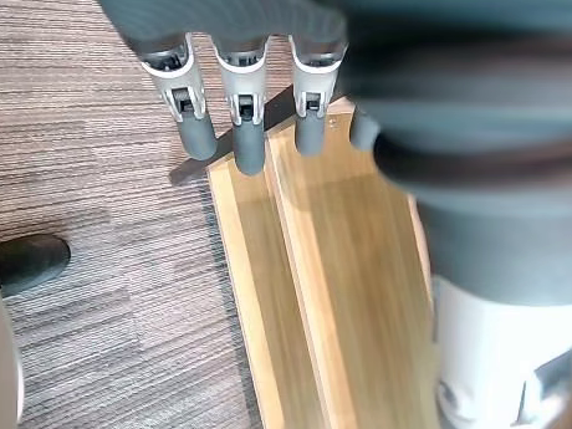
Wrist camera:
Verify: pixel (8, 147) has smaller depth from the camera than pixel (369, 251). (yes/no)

no

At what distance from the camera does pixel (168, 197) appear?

From where the picture was taken, pixel (168, 197) is about 22.3 inches away.

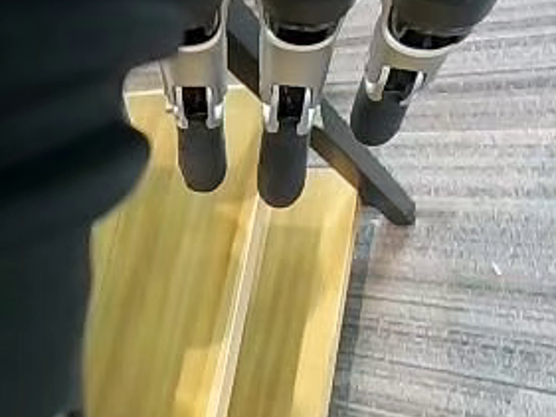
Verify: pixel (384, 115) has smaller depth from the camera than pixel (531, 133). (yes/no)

yes

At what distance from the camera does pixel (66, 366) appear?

From where the picture was taken, pixel (66, 366) is about 2.4 inches away.

